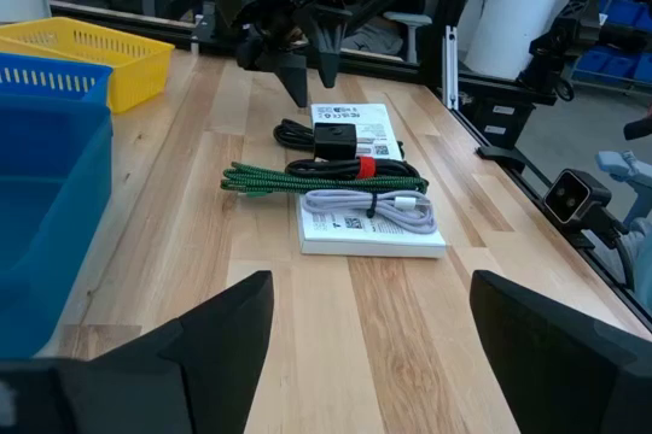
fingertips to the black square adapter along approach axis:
0.299 metres
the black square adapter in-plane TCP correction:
Left by 0.015 metres, up by 0.004 metres
